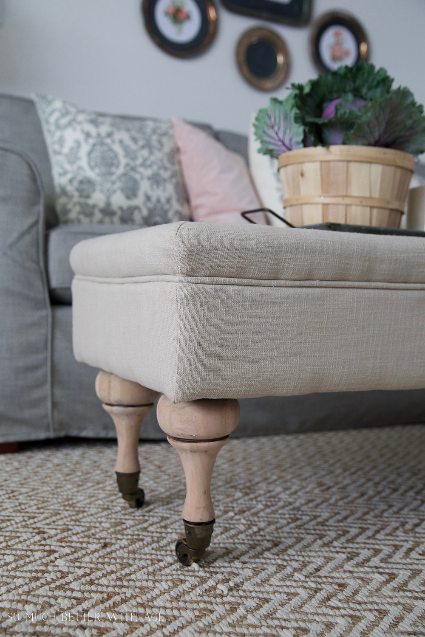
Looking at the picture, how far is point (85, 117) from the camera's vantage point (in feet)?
5.22

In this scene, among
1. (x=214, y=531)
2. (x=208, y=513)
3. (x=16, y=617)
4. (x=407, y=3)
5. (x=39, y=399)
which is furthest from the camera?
(x=407, y=3)

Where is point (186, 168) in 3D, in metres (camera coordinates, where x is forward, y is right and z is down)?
(1.68, -0.08, -0.47)

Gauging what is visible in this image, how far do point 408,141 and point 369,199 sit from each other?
0.44ft

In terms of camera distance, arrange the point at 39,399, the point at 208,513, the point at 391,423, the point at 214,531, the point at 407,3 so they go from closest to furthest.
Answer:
the point at 208,513 → the point at 214,531 → the point at 39,399 → the point at 391,423 → the point at 407,3

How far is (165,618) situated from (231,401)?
0.82 feet

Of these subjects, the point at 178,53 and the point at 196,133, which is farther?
the point at 178,53

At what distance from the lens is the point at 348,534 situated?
81cm

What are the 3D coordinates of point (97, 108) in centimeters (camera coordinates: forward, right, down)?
(219, -47, -86)

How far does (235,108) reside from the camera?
8.11 feet

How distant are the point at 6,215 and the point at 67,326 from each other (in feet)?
0.93

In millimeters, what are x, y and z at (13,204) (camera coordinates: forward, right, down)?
(1212, -449, -257)

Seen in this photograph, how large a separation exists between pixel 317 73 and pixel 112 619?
2.61m

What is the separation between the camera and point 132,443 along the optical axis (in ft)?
2.94

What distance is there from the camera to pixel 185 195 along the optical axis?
1.66m

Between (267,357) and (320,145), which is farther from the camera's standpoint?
(320,145)

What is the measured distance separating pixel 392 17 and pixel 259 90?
95 centimetres

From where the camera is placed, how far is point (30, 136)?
163cm

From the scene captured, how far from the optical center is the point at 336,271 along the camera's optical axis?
0.65 metres

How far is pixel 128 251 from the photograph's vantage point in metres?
0.69

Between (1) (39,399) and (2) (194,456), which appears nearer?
(2) (194,456)

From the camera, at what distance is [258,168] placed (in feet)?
5.62

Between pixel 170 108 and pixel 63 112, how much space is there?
2.74ft
